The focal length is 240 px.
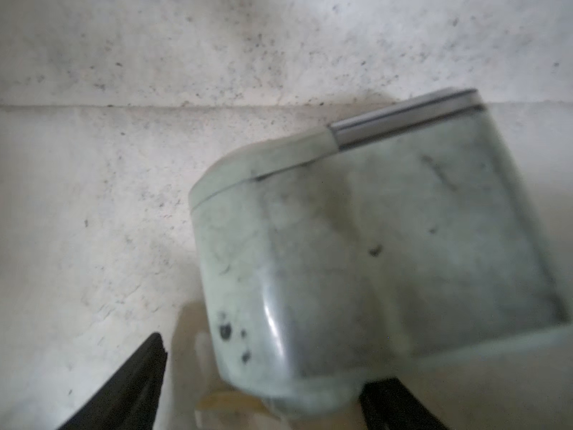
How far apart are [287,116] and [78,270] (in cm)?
12.1

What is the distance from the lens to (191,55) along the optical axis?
0.335 feet

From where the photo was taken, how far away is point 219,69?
0.355 ft

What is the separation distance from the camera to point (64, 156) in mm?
109

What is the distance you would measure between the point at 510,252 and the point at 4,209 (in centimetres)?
19.4

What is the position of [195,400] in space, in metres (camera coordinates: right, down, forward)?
(-0.036, 0.067, 0.091)

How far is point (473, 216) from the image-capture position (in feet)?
0.235

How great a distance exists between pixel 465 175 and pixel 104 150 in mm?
149

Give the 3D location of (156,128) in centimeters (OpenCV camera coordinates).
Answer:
(-6.8, -4.3, 11.8)

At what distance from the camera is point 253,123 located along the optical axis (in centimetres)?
12.5

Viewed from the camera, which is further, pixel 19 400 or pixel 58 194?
pixel 58 194

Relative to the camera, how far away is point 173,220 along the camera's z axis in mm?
108

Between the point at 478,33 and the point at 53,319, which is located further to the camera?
the point at 478,33

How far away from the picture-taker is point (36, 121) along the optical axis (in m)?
0.111

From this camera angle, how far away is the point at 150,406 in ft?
0.253

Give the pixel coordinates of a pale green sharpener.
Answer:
[384, 238]

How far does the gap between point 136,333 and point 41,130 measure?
11.1cm

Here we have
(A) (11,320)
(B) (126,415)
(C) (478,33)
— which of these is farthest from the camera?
(C) (478,33)
